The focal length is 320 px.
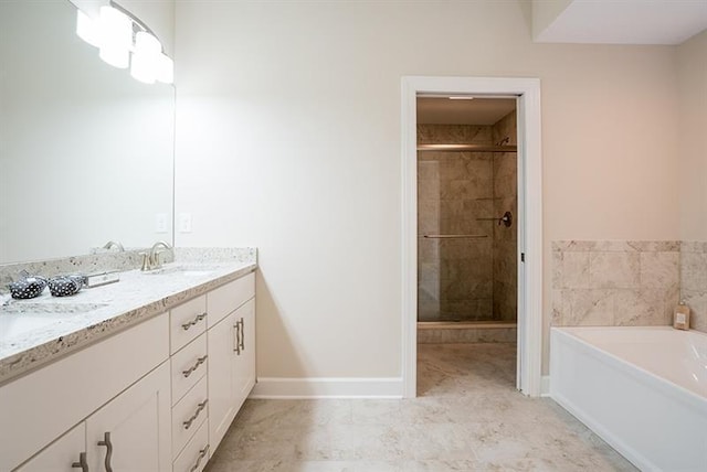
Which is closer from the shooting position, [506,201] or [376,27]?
[376,27]

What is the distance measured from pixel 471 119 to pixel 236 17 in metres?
2.63

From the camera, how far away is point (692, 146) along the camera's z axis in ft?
6.70

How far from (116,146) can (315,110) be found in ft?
3.64

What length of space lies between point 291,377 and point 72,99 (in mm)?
1839

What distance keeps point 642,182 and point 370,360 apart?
6.94 ft

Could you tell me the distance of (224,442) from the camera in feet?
5.35

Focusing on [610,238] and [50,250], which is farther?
[610,238]

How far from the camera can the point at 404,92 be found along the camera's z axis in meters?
2.05

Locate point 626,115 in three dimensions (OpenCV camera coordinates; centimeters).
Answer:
(178, -79, 210)

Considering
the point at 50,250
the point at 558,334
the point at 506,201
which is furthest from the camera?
the point at 506,201

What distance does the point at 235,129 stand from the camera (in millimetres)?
2055

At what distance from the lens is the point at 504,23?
6.83 feet

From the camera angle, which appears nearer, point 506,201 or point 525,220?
point 525,220

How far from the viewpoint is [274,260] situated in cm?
207

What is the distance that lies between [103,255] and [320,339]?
1266 mm

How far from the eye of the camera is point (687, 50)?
2.05 m

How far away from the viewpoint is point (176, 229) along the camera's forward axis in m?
2.07

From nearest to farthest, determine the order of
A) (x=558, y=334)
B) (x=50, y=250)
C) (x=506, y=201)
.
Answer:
(x=50, y=250)
(x=558, y=334)
(x=506, y=201)

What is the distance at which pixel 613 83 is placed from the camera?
6.89 ft

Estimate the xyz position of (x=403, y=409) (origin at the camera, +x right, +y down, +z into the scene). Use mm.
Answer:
(301, 1043, 1934)

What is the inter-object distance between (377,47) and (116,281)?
6.41 feet

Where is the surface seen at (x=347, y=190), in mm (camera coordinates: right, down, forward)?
(-39, -294, 2070)
